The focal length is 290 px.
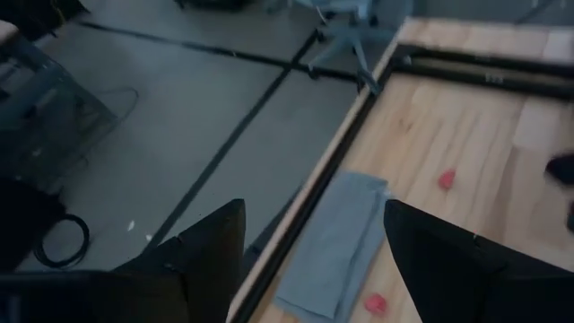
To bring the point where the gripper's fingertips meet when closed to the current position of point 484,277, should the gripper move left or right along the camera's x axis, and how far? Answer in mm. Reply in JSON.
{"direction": "right", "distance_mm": 30}

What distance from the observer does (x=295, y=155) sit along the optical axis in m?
1.674

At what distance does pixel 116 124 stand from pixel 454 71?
245.7 centimetres

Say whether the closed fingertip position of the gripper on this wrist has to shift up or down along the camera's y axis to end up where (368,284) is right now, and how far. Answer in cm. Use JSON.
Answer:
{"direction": "down", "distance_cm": 16.1}

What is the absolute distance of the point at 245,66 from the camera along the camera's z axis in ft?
7.543

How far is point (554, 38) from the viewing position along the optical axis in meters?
0.571

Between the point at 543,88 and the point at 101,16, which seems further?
the point at 101,16

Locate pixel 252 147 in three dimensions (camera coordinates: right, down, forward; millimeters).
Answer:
(-226, -103, 1800)

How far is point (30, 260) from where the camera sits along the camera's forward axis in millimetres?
1755

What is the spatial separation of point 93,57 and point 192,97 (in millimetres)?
1724

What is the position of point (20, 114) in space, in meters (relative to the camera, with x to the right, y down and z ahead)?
(-1.767, -0.327, 1.888)

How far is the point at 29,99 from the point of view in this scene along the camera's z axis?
190.2cm

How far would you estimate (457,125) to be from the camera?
532 millimetres

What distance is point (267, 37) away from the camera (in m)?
2.463

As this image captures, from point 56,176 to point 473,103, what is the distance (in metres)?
2.659

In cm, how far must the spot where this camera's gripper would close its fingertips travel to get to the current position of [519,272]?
6.4

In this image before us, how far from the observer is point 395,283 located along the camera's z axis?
423 millimetres

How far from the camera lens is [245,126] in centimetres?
191.7

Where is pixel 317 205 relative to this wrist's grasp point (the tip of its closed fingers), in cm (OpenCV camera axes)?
(4.0, 5.3, 40.7)

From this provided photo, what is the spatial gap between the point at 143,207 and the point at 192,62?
1.401 meters

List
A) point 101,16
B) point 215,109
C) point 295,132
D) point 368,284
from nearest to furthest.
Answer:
point 368,284
point 295,132
point 215,109
point 101,16

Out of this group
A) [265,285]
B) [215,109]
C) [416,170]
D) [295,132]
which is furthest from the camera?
[215,109]

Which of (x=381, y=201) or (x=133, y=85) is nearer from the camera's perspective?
(x=381, y=201)

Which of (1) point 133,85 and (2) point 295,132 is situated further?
(1) point 133,85

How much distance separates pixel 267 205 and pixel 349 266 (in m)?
1.127

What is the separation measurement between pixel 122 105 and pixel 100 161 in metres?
0.577

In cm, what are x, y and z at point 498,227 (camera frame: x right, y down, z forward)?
(30.8, 9.3, 42.3)
